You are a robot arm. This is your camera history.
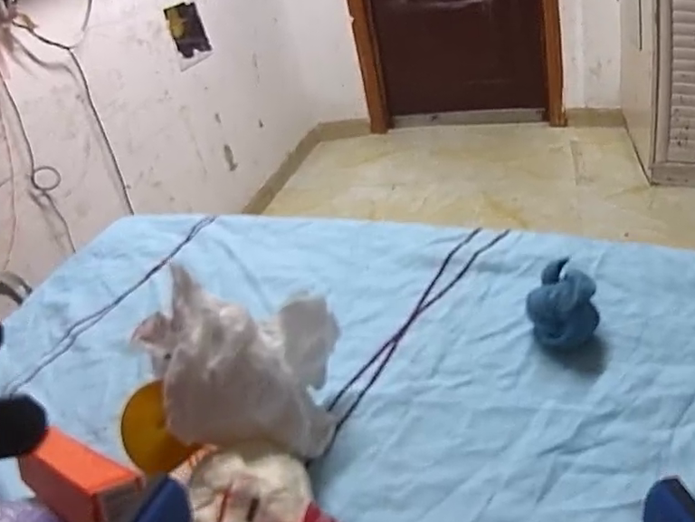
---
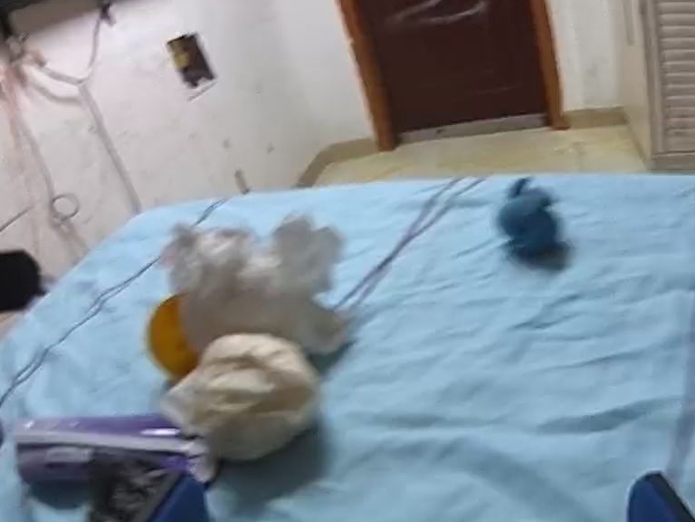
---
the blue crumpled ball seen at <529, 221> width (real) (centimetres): 2.9
